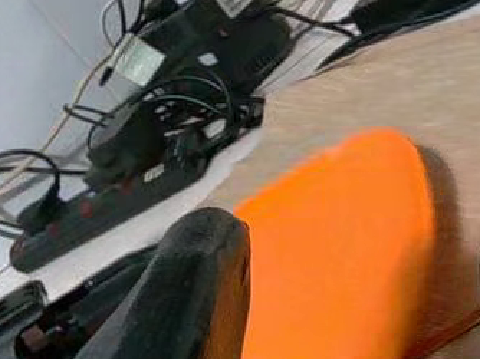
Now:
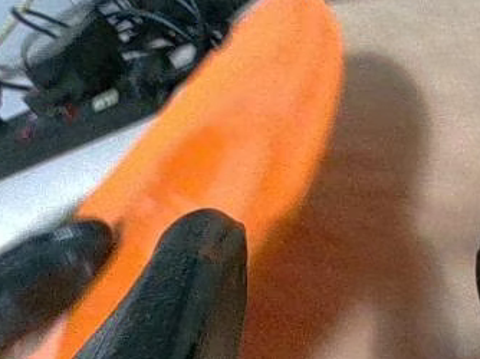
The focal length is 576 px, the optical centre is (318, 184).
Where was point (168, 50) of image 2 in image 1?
[202, 125]
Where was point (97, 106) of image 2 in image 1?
[147, 180]
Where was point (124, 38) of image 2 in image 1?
[162, 119]
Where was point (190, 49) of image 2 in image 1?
[221, 122]
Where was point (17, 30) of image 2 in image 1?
[69, 124]
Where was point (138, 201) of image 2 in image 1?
hidden
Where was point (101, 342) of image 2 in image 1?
on the gripper
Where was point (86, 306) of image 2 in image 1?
hidden
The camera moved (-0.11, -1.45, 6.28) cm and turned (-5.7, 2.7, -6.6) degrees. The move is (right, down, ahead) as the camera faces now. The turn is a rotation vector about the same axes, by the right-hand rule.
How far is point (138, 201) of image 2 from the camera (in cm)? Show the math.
In image 1: hidden, so can't triangulate
Estimated depth ≈ 27.3 cm
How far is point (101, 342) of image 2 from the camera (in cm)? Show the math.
In image 1: it moves with the camera, so can't triangulate
Estimated depth ≈ 6.5 cm
